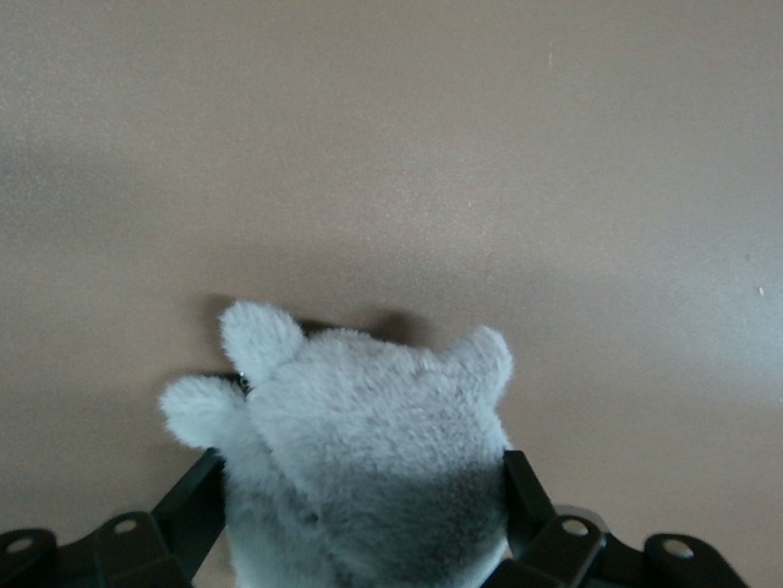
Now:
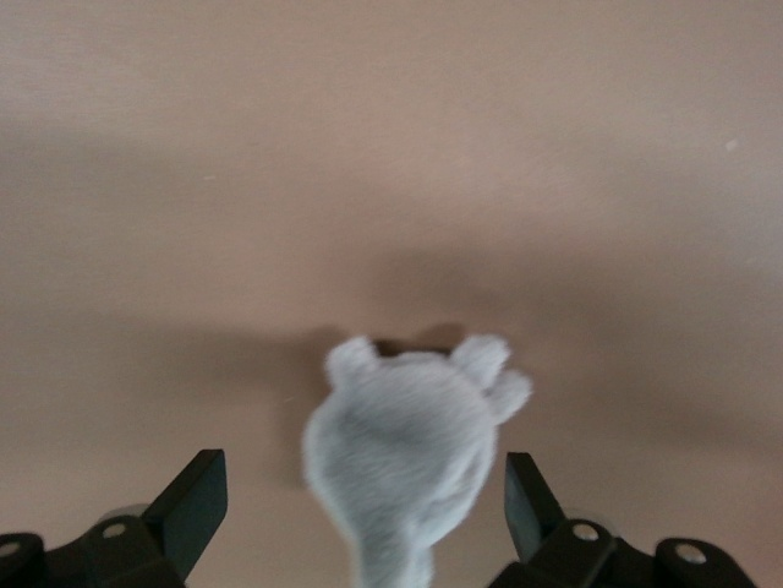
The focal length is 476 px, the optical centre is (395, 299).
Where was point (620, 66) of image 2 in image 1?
[662, 227]
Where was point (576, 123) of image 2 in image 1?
[621, 290]
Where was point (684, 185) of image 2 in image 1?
[722, 337]
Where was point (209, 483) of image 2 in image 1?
on the gripper
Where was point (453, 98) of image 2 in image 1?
[495, 280]
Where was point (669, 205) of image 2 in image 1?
[709, 359]
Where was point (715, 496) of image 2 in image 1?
out of view
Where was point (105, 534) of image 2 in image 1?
on the gripper
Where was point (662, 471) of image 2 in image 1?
out of view
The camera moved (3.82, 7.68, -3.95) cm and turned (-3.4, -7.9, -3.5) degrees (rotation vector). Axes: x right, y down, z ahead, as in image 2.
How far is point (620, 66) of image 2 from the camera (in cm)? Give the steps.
Same point in image 1: (662, 227)
Lens distortion: small
With the camera's turn undone = (662, 227) rotated by (3.4, 7.9, 3.5) degrees = (765, 210)
Disparity in x = 765 - 620 = 145 px
Pixels from centre = 765 - 395 = 370 px
Depth = (focal length * move right - pixels from centre * move ahead) / disparity = (476 * 3.82 - 370 * (-3.95)) / 145 = (1818.32 - (-1461.5)) / 145 = 3279.82 / 145 = 22.6 cm
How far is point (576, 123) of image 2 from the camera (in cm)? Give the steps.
Same point in image 1: (621, 290)
Lens distortion: small
With the camera's turn undone = (621, 290) rotated by (3.4, 7.9, 3.5) degrees = (709, 277)
Disparity in y = 277 - 123 = 154 px
Pixels from centre = 277 - 299 = -22 px
Depth = (focal length * move down - pixels from centre * move ahead) / disparity = (476 * 7.68 - (-22) * (-3.95)) / 154 = (3655.68 - 86.9) / 154 = 3568.78 / 154 = 23.2 cm
